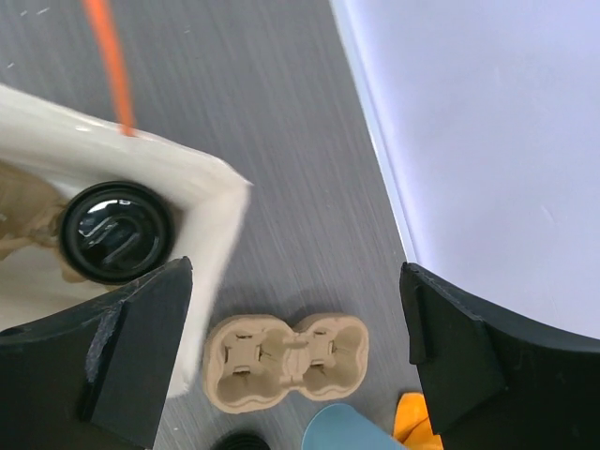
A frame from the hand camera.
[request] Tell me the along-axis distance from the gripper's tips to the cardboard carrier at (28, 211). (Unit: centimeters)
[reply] 15.2 cm
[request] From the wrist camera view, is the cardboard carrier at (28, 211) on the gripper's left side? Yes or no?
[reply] Yes
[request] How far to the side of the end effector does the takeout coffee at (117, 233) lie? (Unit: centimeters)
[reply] Left 14.9 cm
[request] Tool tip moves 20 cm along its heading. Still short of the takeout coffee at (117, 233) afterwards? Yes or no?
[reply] No
